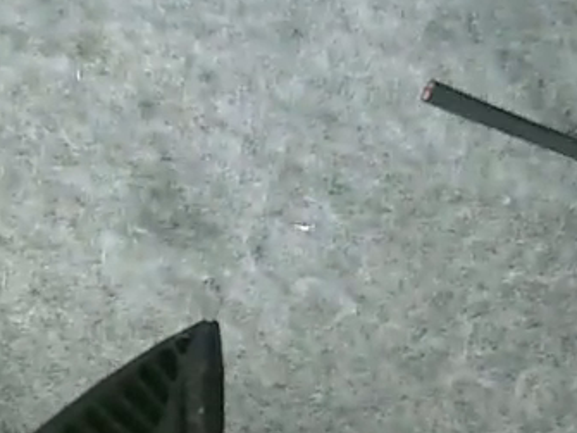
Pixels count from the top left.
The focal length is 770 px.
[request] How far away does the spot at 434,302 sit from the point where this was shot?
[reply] 22.7 cm
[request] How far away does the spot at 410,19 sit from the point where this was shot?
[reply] 19.2 cm
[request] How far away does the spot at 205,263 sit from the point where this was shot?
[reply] 22.3 cm
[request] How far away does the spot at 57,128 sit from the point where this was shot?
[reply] 20.6 cm
